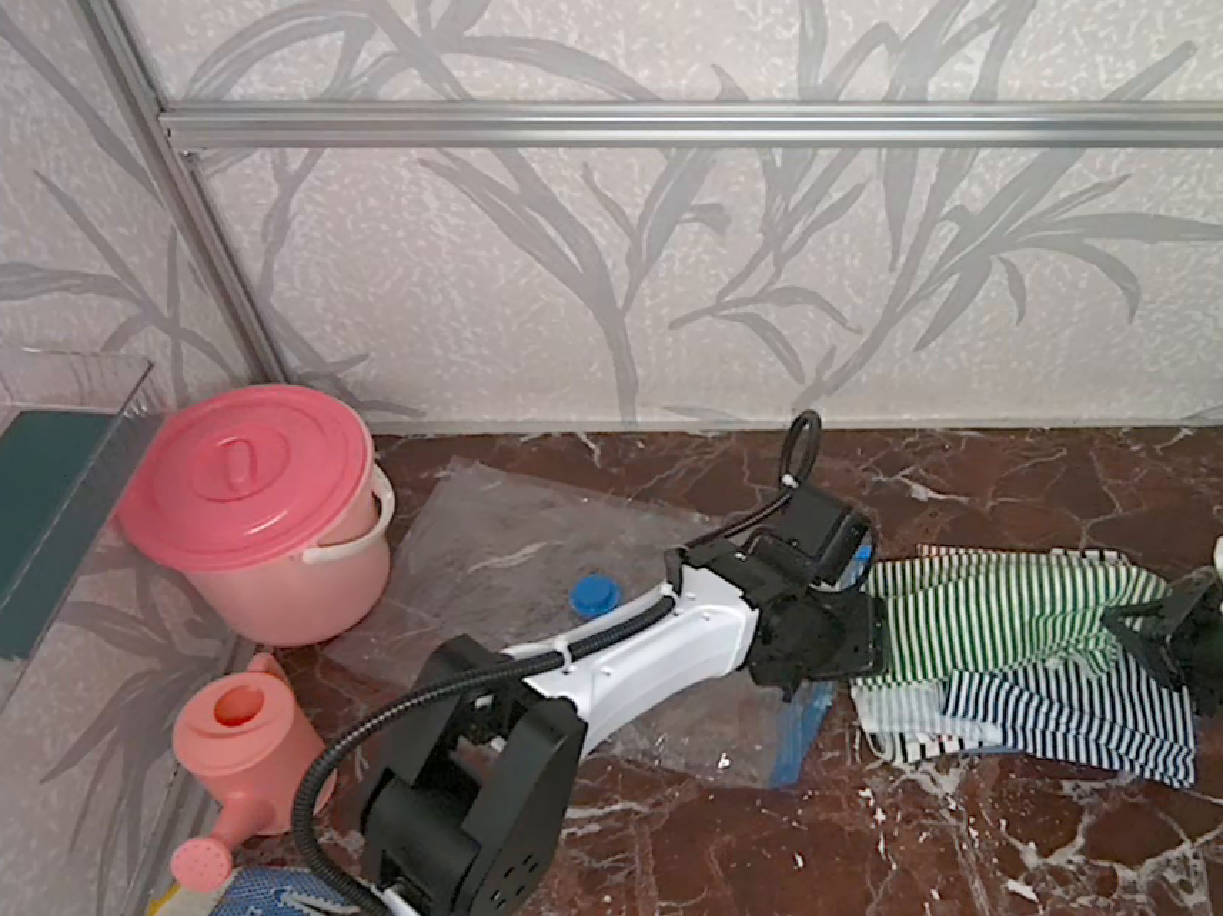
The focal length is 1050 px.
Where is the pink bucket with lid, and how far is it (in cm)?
(274, 507), 91.3 cm
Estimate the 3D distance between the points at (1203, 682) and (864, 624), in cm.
25.9
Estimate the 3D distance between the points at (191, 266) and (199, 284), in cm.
2.2
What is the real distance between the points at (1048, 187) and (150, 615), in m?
0.957
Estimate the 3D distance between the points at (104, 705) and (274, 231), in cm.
48.4
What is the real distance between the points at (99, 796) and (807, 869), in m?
0.611
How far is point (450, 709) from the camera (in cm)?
53.2
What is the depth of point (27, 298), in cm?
82.5
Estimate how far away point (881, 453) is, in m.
1.214
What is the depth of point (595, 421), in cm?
125.8
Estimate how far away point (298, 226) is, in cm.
105.7
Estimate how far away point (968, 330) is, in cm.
118.0
